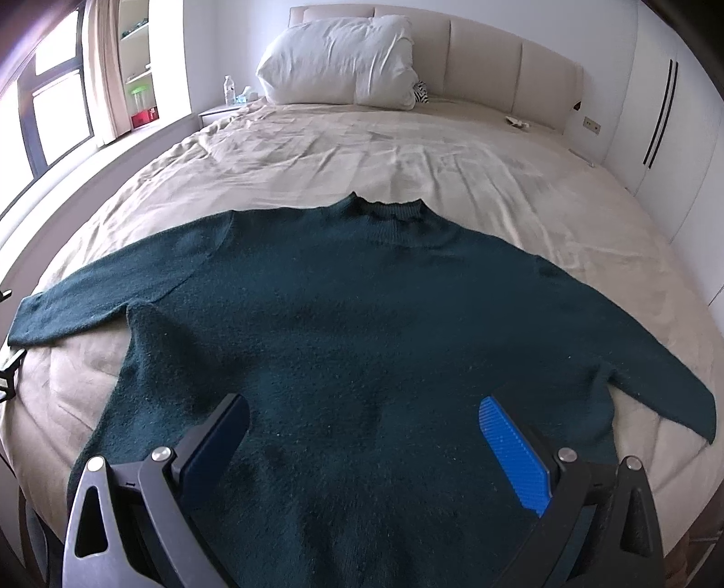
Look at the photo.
Question: How far away does the dark green sweater located at 363,327 sit from the point where this was shot, in meters?
Answer: 0.240 metres.

Question: Not the pixel distance, the real one: how far is the dark green sweater located at 363,327 from the beige bed cover located at 408,152, in meters?
Answer: 0.504 metres.

Question: How distant is the surface at 275,258 from the surface at 264,192, in meters?
Answer: 0.182 metres.

Question: Who is nearer to the camera, the surface at 275,258 or the beige bed cover located at 408,152?
Answer: The surface at 275,258.

Question: Guess how far the surface at 269,463 is from the lens. Use meters.
Answer: 0.158 metres.

Question: Which is more close to camera, the surface at 314,445 or the surface at 475,380?
Answer: The surface at 314,445.

Question: Is the surface at 463,164 more in the foreground than the surface at 306,232?
Answer: No.

Question: Camera-to-surface at 264,192 range, in meters?
Answer: 0.409 metres.

